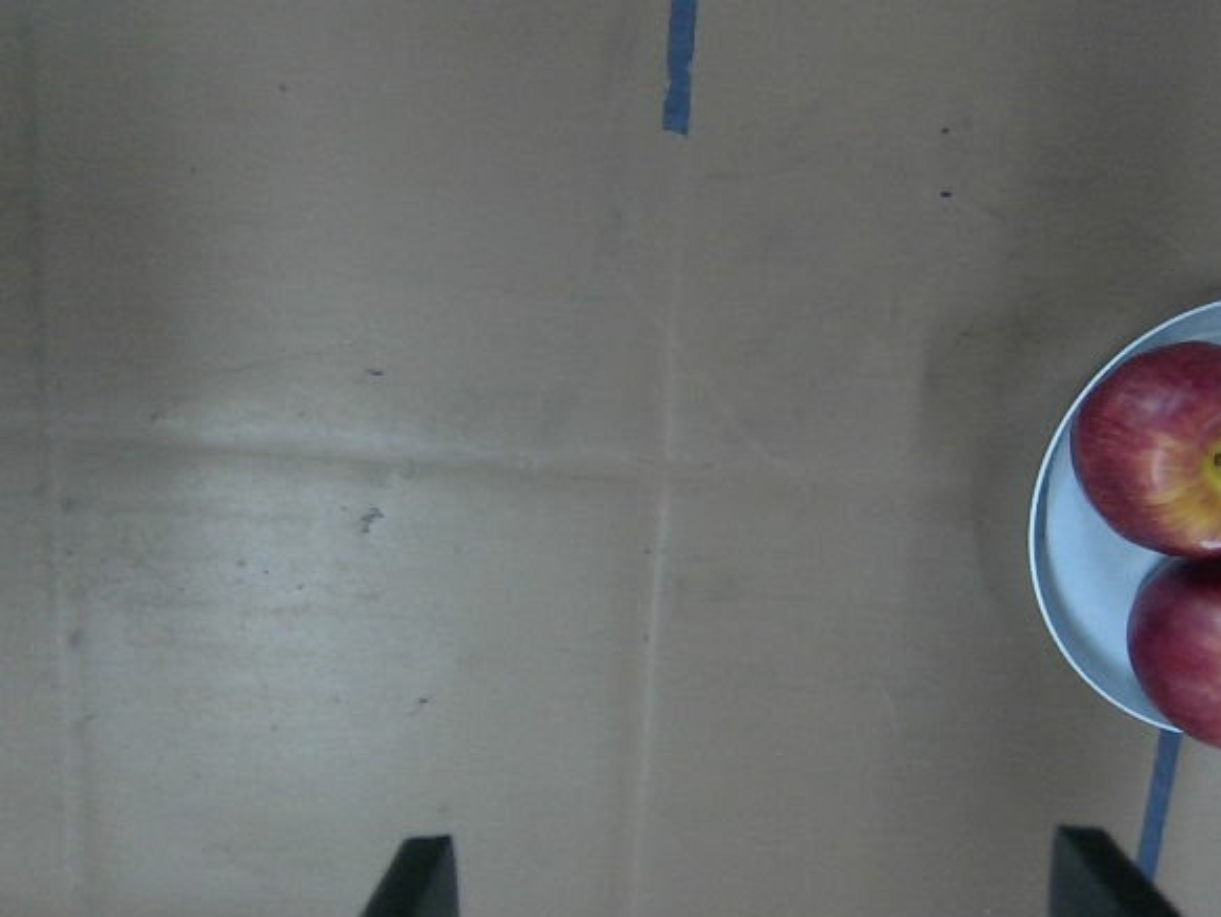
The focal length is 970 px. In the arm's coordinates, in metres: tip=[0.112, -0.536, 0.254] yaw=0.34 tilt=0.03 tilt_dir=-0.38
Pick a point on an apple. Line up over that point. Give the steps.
Apple: at (1190, 439)
Going straight down, the gripper lands at: (696, 569)
Gap right in the picture ≈ 0.169 m
Gap up in the picture ≈ 0.056 m
Picture right, in the arm's axes = (cos(yaw), sin(yaw)) = (cos(0.34), sin(0.34)) = (0.943, 0.333)
Picture up, in the arm's axes = (-sin(yaw), cos(yaw)) = (-0.333, 0.943)
Move = gap right × picture right + gap up × picture up = 0.169 × (0.943, 0.333) + 0.056 × (-0.333, 0.943) = (0.141, 0.109) m
Target = tip + move = (0.112, -0.536) + (0.141, 0.109) = (0.253, -0.427) m
Distance to move = √(0.141² + 0.109²) = 0.178 m
Lined up before moving (within 0.02 m)? 0.178 ≥ 0.02, so no
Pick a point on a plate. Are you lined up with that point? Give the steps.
Plate: at (1087, 571)
Going straight down, the gripper lands at: (696, 569)
Gap right in the picture ≈ 0.164 m
Gap up in the picture ≈ -0.003 m
Picture right, in the arm's axes = (cos(yaw), sin(yaw)) = (cos(0.34), sin(0.34)) = (0.943, 0.333)
Picture up, in the arm's axes = (-sin(yaw), cos(yaw)) = (-0.333, 0.943)
Move = gap right × picture right + gap up × picture up = 0.164 × (0.943, 0.333) + (-0.003) × (-0.333, 0.943) = (0.156, 0.052) m
Target = tip + move = (0.112, -0.536) + (0.156, 0.052) = (0.268, -0.484) m
Distance to move = √(0.156² + 0.052²) = 0.164 m
Lined up (within 0.02 m)? 0.164 ≥ 0.02, so no
